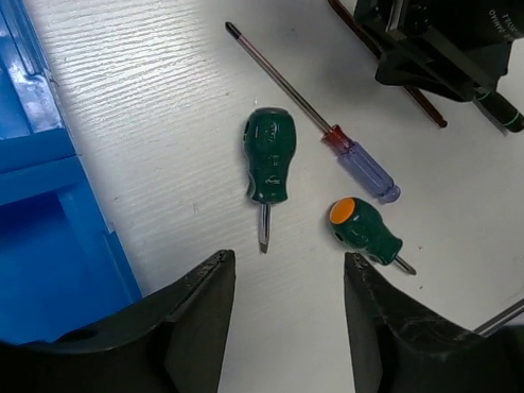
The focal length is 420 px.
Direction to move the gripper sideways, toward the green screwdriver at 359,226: right.
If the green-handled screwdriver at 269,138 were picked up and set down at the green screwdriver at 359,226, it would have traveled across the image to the right.
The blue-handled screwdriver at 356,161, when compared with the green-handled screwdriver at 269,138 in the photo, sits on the right.
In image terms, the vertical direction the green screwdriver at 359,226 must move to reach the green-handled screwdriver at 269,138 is up.
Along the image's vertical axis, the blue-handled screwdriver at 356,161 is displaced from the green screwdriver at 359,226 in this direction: up.
